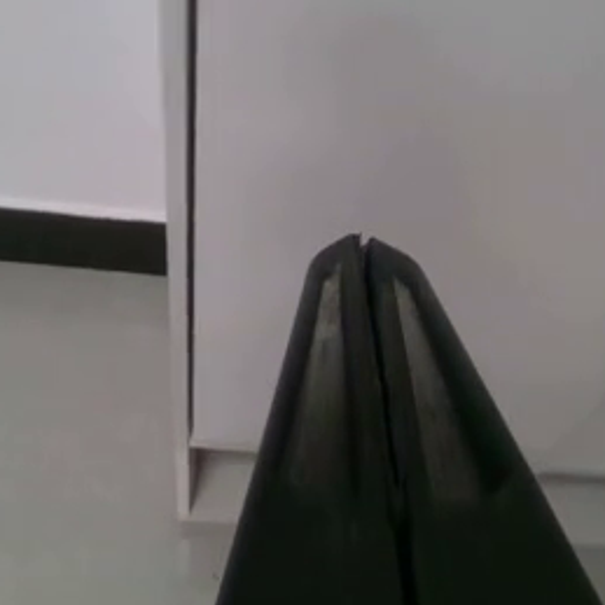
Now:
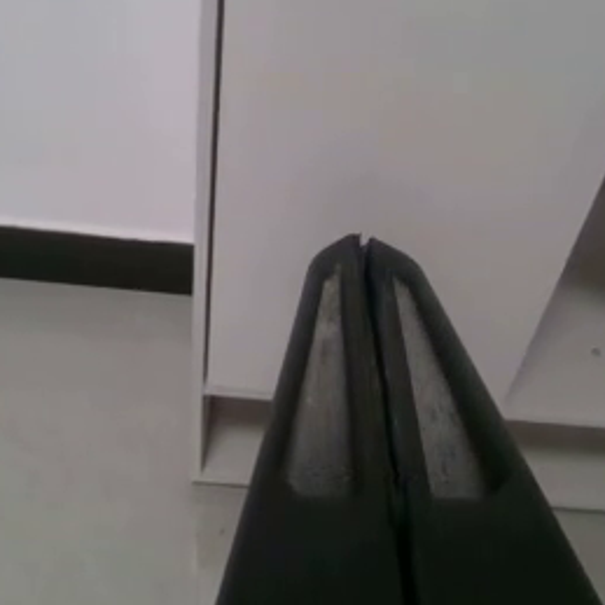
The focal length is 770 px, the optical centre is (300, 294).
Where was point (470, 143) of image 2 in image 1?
[541, 189]
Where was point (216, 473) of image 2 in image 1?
[206, 511]
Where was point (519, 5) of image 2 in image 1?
out of view
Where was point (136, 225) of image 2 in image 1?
[114, 203]
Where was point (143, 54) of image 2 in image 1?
[112, 4]
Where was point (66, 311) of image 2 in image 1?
[35, 301]
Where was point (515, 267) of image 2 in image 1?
[583, 330]
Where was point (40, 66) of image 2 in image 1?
out of view
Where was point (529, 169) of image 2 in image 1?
out of view
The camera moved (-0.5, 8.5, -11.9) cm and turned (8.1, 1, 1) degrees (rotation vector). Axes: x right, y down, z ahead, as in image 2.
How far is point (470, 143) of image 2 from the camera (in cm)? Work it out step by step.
Same point in image 1: (541, 189)
Lens distortion: small
Corrected for the turn = (541, 189) rotated by (-8.1, -1, -1) degrees = (523, 295)
Disparity in y = 295 - 143 = 152 px
Pixels from centre = 295 - 294 = 1 px
Depth = (focal length * move down - pixels from centre * move ahead) / disparity = (770 * 8.5 - 1 * (-11.9)) / 152 = (6545 - (-11.9)) / 152 = 6556.9 / 152 = 43.1 cm
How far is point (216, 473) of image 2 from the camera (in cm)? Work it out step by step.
Same point in image 1: (206, 511)
Lens distortion: small
Corrected for the turn = (206, 511) rotated by (-8.1, -1, -1) degrees = (192, 637)
Disparity in y = 637 - 473 = 164 px
Pixels from centre = 637 - 294 = 343 px
Depth = (focal length * move down - pixels from centre * move ahead) / disparity = (770 * 8.5 - 343 * (-11.9)) / 164 = (6545 - (-4081.7)) / 164 = 10626.7 / 164 = 64.8 cm
